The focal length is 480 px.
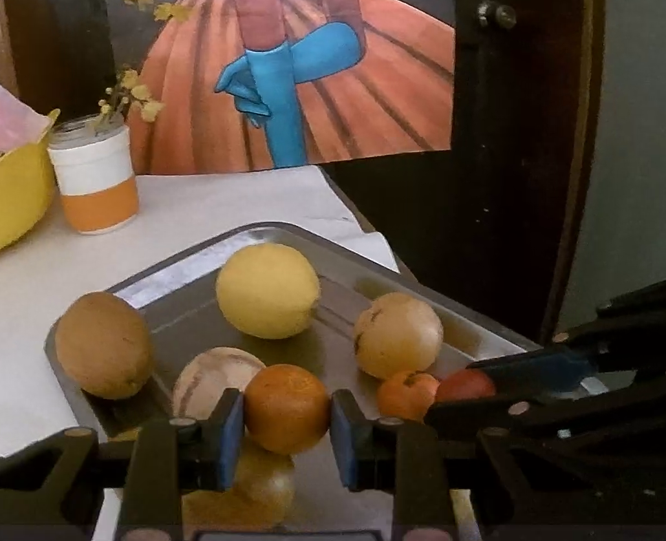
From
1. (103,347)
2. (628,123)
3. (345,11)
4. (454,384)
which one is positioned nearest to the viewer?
(454,384)

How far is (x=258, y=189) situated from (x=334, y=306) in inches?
9.79

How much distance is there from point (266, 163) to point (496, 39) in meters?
0.510

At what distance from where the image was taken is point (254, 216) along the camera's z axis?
1.488ft

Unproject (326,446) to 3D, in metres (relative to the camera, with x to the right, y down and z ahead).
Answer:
(-0.002, 0.083, 0.217)

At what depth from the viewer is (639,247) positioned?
2.130ft

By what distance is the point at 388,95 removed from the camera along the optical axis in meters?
0.832

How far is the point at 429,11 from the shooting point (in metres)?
0.771

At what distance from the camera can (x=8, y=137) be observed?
40.4 centimetres

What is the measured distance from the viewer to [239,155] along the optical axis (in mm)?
811

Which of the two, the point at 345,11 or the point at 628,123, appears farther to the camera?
the point at 345,11

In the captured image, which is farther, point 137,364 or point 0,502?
point 137,364

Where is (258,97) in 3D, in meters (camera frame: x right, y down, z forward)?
(-0.120, -0.293, 0.768)

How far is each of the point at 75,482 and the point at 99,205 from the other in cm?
40.6

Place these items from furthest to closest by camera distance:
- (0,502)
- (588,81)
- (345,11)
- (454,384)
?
(345,11), (588,81), (454,384), (0,502)

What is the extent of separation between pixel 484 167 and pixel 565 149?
0.216 meters

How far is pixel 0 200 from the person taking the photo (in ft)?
1.199

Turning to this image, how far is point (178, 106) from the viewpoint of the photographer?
0.739m

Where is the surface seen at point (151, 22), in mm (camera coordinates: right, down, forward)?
(-280, -402, 656)

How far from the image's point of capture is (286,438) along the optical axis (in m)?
0.151

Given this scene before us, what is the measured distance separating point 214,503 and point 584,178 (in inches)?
31.33

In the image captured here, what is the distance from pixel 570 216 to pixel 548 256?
11.0cm

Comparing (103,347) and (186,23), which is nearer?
(103,347)
